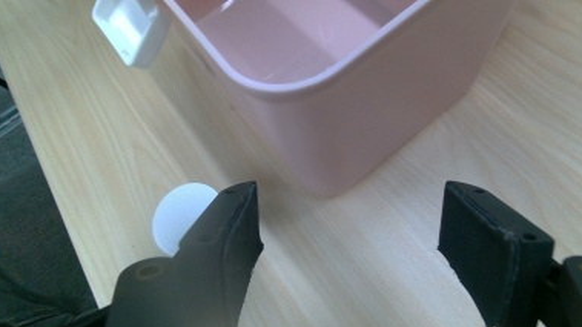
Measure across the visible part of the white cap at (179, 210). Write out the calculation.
Real size ≈ 3.7 cm
Edges: (156, 243), (199, 183)
Size in the image = √((199 − 156)² + (243 − 183)²) = 74 px
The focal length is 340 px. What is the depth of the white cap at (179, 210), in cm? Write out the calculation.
Depth = focal length × real size / size in the image = 340 × 3.7 / 74 = 17.0 cm
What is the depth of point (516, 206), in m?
0.20
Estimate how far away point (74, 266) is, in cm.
33.3
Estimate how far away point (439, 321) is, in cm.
18.9
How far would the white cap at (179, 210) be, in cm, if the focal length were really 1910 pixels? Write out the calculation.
Depth = focal length × real size / size in the image = 1910 × 3.7 / 74 = 95.5 cm
